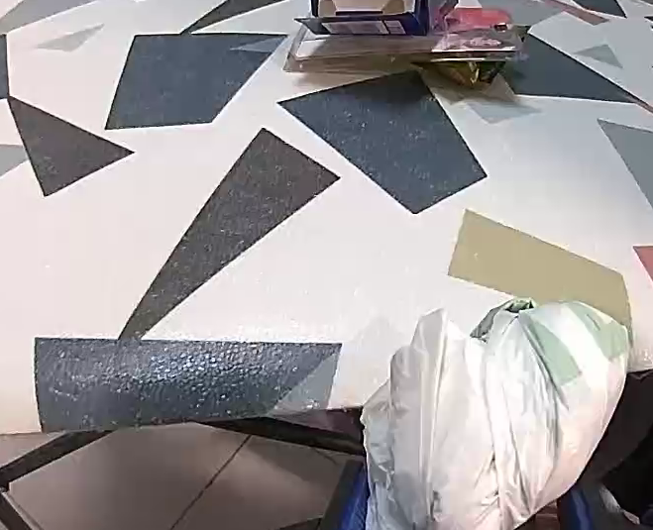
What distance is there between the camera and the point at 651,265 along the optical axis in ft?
0.889

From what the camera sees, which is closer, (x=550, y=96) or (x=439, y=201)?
(x=439, y=201)

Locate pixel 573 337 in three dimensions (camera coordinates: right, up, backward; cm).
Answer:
(4.5, -1.3, -10.5)

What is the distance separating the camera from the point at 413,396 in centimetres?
10.4

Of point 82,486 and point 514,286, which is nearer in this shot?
point 514,286

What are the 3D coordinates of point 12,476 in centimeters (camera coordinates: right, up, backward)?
(-25.7, -15.5, -41.7)

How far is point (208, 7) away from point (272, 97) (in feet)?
0.596

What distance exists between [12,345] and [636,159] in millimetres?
359

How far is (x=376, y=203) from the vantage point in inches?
11.38

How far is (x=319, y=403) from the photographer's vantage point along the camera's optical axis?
21.5cm

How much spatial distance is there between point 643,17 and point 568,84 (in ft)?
1.090

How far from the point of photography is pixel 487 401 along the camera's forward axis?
0.100m

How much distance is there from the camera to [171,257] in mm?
254

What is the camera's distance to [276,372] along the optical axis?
0.217 metres

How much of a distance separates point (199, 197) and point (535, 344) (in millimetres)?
208

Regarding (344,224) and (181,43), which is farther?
(181,43)

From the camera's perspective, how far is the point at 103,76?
37.6cm
